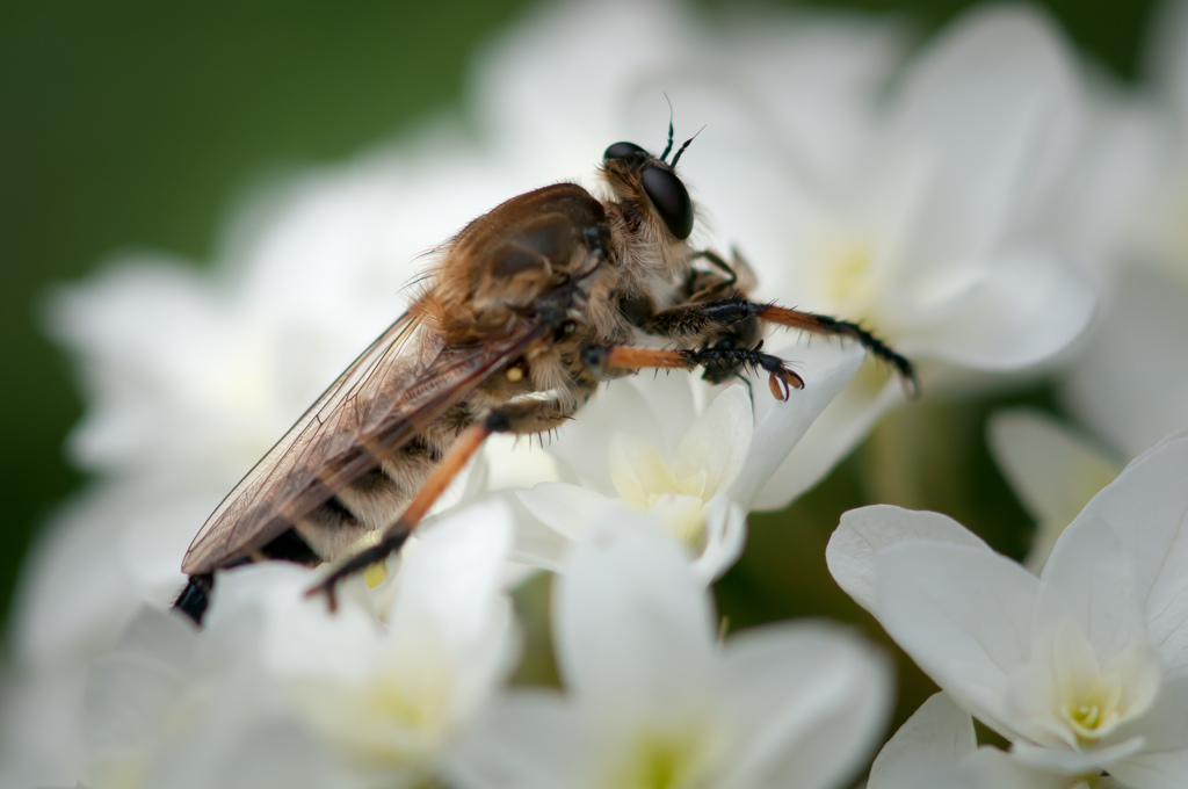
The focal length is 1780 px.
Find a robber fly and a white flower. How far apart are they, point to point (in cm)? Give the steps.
Robber fly: at (501, 367), depth ~ 6.1 cm
White flower: at (683, 458), depth ~ 5.4 cm
Difference in the image plane ~ 0.7 cm
Depth difference = 6.1 - 5.4 = 0.7 cm
Total distance = sqrt(difference in the image plane**2 + depth difference**2) = sqrt(0.7**2 + 0.7**2) = 1.0 cm
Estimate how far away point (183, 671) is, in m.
0.05
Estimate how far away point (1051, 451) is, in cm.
5.8
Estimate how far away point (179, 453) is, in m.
0.07
